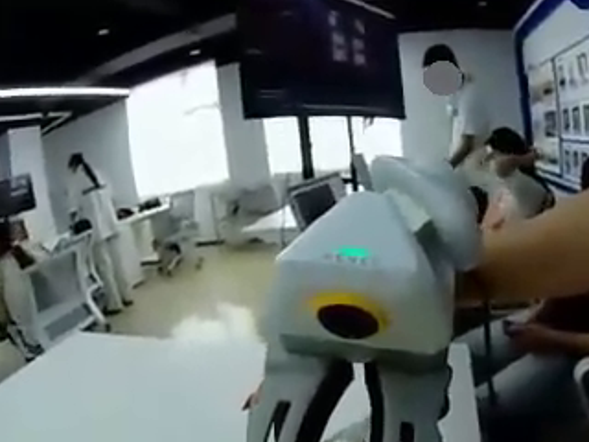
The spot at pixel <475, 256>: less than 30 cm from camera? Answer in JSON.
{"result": true}
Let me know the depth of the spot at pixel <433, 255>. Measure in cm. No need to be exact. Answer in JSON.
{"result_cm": 14}
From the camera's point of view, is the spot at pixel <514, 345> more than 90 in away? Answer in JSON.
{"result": false}
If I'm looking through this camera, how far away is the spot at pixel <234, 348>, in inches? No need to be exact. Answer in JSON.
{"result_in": 36}
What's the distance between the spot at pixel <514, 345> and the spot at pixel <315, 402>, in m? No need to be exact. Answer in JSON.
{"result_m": 1.13}
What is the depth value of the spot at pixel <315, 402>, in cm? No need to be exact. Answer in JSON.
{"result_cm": 17}
